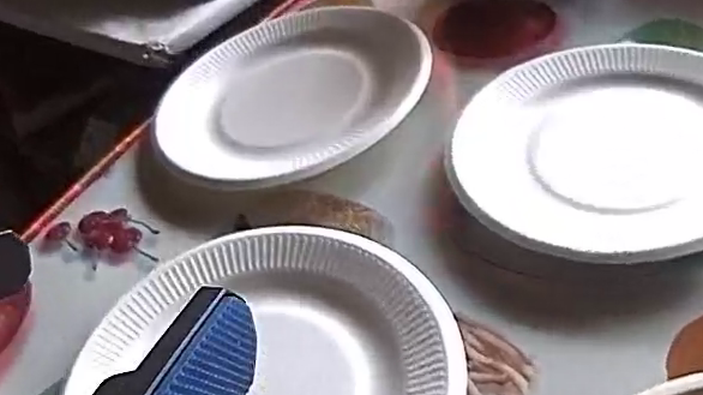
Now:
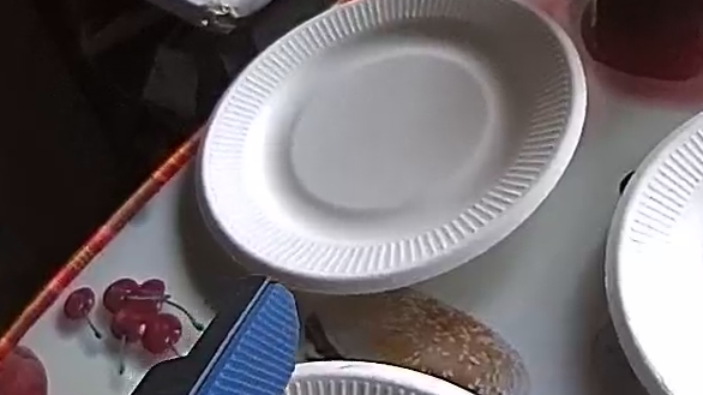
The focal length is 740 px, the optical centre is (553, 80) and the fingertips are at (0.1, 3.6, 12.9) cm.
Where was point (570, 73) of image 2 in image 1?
[421, 50]
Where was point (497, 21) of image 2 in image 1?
[369, 26]
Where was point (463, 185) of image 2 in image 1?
[345, 124]
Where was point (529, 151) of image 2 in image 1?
[392, 98]
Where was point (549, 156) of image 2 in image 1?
[405, 97]
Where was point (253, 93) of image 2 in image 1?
[190, 86]
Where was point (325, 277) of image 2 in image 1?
[247, 181]
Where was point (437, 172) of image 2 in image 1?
[327, 119]
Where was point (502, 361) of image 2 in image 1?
[376, 224]
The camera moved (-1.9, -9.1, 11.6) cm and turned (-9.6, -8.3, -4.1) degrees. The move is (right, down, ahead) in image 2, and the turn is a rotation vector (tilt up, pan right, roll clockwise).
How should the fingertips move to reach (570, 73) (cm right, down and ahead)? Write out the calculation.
Same point in image 1: (421, 50)
Lens distortion: small
Without the rotation = (421, 50) rotated by (9.6, 8.3, 4.1) degrees = (535, -81)
Parallax in y = -81 - 73 = -154 px
Pixels from centre = -81 - 80 = -161 px
Depth = (focal length × move down - pixels from centre × move ahead) / parallax = (740 × (-9.1) - (-161) × 11.6) / (-154) = (-6734 - (-1867.6)) / (-154) = -4866.4 / (-154) = 31.6 cm
Right of the camera = (x - centre x) × depth / focal length = (570 - 553) × 31.6 / 740 = 0.7 cm
Down from the camera = (y - centre y) × depth / focal length = (73 - 80) × 31.6 / 740 = -0.3 cm
From the fingertips = (right, down, depth) - fingertips = (0.7, -0.3, 31.6) - (0.1, 3.6, 12.9) = (0.6, -3.9, 18.7) cm
Is that point where the fingertips would close? no
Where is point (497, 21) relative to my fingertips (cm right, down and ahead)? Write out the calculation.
Same point in image 1: (369, 26)
Lens distortion: small
Without the rotation = (369, 26) rotated by (9.6, 8.3, 4.1) degrees = (485, -108)
Parallax in y = -108 - 21 = -129 px
Pixels from centre = -108 - 80 = -188 px
Depth = (focal length × move down - pixels from centre × move ahead) / parallax = (740 × (-9.1) - (-188) × 11.6) / (-129) = (-6734 - (-2180.8)) / (-129) = -4553.2 / (-129) = 35.3 cm
Right of the camera = (x - centre x) × depth / focal length = (497 - 553) × 35.3 / 740 = -2.7 cm
Down from the camera = (y - centre y) × depth / focal length = (21 - 80) × 35.3 / 740 = -2.8 cm
From the fingertips = (right, down, depth) - fingertips = (-2.7, -2.8, 35.3) - (0.1, 3.6, 12.9) = (-2.8, -6.4, 22.4) cm
Is that point where the fingertips would close? no
